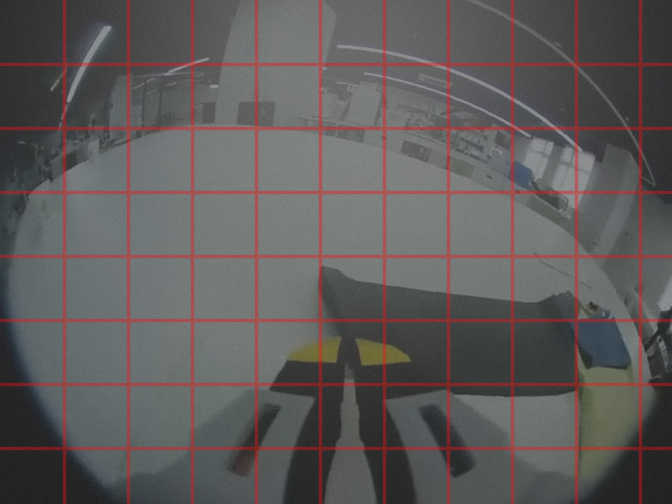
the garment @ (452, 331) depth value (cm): 16.3
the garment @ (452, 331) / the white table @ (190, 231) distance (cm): 29.4
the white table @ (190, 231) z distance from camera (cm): 21.5
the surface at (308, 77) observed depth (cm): 213.9
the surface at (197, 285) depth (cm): 15.9
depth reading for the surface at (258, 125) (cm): 187.5
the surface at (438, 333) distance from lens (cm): 15.9
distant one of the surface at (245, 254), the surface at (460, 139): surface at (460, 139)
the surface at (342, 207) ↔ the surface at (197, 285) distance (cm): 24.1
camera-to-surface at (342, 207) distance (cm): 34.2
